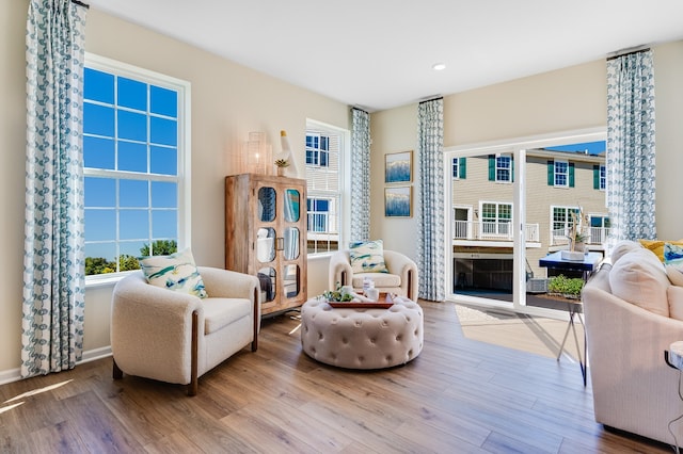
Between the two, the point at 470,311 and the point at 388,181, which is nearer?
the point at 470,311

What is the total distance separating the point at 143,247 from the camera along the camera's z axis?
10.7ft

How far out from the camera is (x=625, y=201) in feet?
11.3

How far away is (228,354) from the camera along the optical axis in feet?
8.70

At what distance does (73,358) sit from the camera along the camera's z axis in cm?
264

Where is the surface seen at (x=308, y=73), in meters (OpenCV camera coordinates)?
(-0.38, -1.80, 4.11)

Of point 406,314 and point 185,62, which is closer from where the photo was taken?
point 406,314

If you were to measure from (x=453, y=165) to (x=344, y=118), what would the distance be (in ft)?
5.68

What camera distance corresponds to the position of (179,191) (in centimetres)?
349

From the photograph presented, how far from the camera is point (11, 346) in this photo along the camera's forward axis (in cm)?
248

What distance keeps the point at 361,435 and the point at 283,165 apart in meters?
2.89

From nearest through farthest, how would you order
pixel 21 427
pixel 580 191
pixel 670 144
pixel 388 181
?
pixel 21 427
pixel 670 144
pixel 580 191
pixel 388 181

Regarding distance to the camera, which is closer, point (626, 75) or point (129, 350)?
point (129, 350)

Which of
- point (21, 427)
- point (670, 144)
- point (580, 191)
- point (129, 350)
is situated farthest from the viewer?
point (580, 191)

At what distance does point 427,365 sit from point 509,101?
11.0 feet

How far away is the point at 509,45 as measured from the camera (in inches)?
133

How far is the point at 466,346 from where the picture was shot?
3121 millimetres

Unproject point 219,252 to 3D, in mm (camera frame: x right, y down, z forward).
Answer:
(-1295, 266, 3723)

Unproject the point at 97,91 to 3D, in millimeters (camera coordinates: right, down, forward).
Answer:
(-2075, -1158, 2988)

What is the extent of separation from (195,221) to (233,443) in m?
2.29

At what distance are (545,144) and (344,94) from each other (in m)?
2.61

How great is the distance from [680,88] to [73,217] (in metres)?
5.43

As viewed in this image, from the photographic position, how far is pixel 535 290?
4.50m
